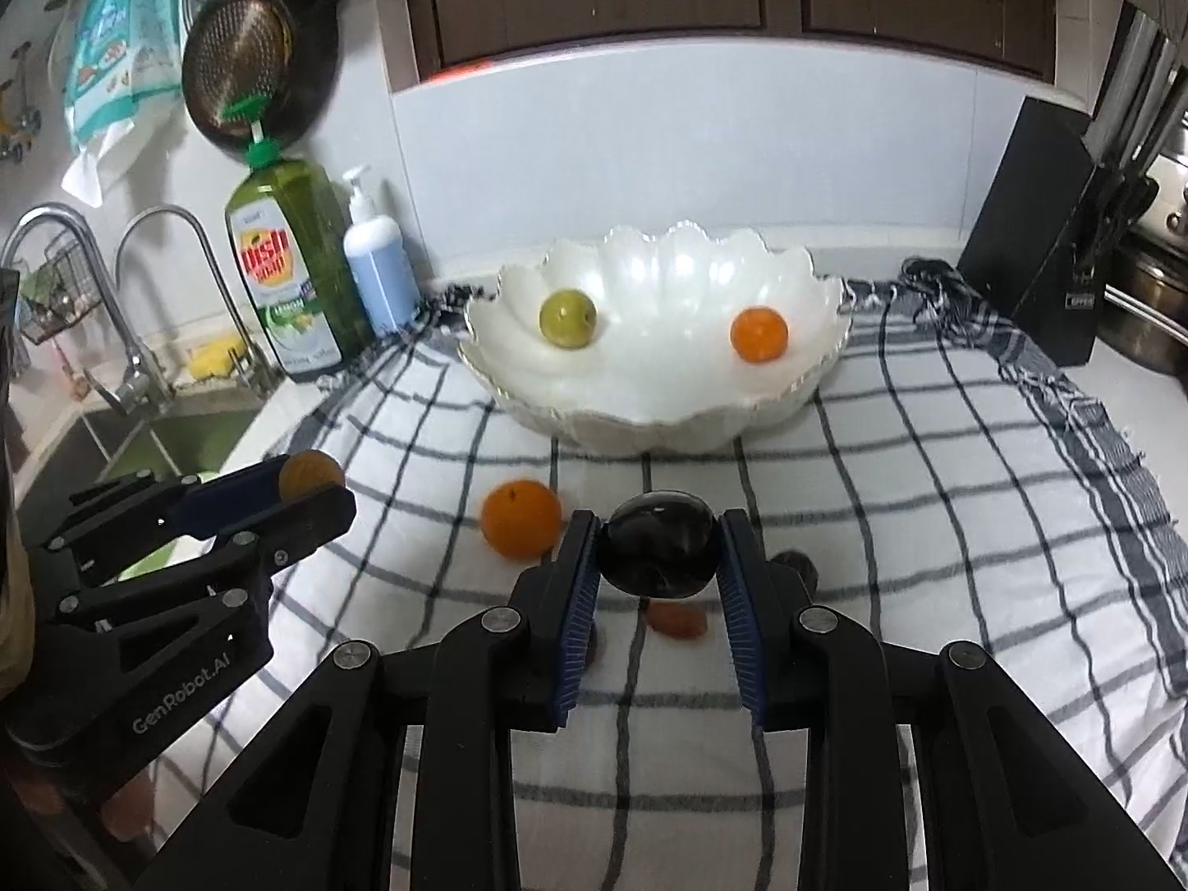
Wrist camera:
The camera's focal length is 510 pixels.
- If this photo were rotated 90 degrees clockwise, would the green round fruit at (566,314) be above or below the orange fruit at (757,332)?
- above
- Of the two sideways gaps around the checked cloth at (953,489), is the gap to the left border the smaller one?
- no
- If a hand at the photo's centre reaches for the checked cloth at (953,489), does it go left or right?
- right
